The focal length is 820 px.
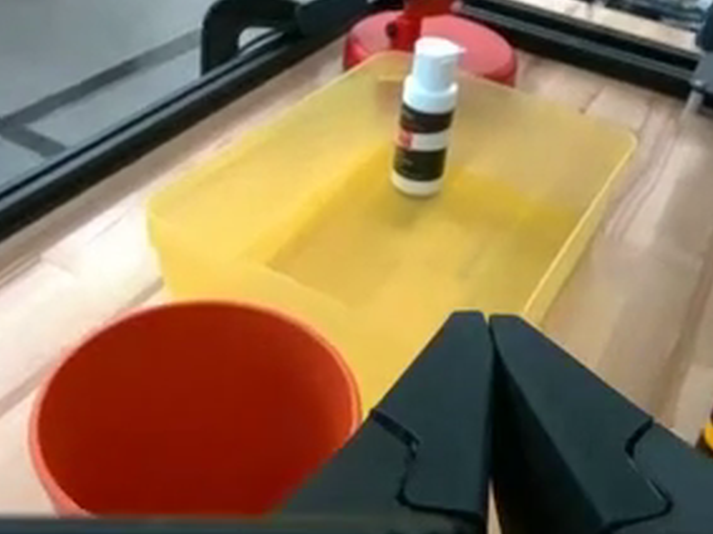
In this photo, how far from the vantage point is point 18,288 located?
43.8 centimetres

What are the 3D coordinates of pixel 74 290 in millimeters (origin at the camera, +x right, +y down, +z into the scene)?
(-147, 12, 439)

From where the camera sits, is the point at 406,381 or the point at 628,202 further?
the point at 628,202

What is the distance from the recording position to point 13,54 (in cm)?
247.9

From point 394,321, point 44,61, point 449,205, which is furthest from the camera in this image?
point 44,61

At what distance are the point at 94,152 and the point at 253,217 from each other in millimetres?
119

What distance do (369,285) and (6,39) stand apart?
2457 mm

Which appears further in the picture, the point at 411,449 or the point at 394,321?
the point at 394,321

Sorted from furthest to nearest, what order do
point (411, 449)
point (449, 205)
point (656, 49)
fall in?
1. point (656, 49)
2. point (449, 205)
3. point (411, 449)

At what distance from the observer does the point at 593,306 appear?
1.530ft

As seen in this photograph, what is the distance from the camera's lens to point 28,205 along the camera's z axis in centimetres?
48.0

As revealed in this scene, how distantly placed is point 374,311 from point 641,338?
149mm

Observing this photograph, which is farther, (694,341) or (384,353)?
(694,341)

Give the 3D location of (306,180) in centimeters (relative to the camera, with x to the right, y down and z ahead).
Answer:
(-3.1, -5.5, 51.9)

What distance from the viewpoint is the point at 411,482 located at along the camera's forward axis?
6.4 cm

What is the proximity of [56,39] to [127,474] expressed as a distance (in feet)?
8.544

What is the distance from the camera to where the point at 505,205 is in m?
0.541

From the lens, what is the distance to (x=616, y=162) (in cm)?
51.0

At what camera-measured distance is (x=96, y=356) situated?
9.77 inches

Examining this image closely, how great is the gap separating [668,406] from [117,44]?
2.509m

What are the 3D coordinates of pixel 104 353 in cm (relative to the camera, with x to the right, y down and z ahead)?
(-7.5, 2.6, 25.1)

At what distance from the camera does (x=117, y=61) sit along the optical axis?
8.244 ft

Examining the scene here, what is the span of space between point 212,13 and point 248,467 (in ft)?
1.603
